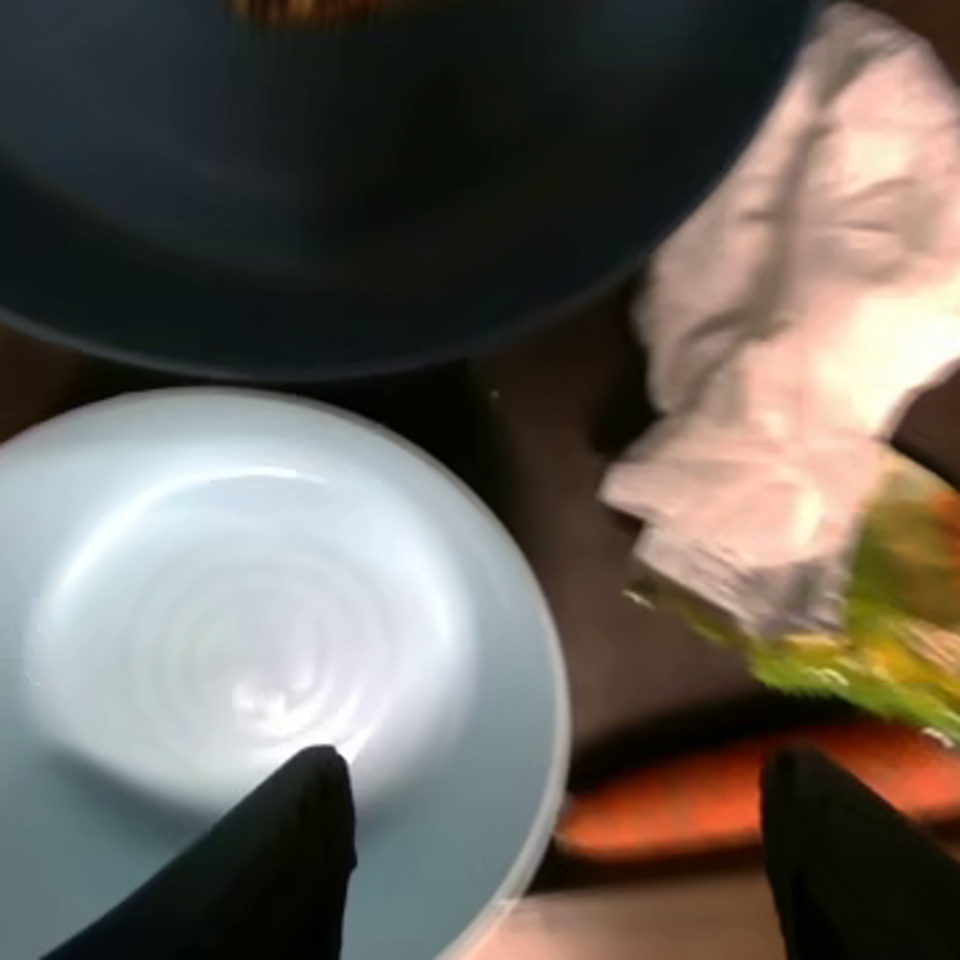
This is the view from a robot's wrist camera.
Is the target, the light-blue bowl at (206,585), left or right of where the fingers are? Left.
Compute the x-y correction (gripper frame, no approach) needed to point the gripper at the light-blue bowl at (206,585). Left: 0.076 m; down: 0.030 m.
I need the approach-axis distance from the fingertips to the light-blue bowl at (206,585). About 0.087 m.
